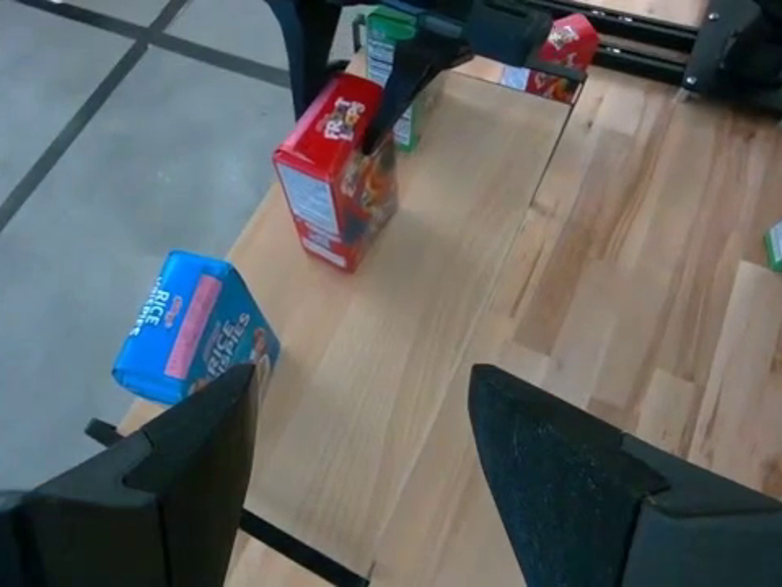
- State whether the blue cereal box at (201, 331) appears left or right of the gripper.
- left
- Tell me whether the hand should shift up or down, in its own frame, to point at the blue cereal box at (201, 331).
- down
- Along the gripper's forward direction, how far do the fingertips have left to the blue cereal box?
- approximately 14.3 cm
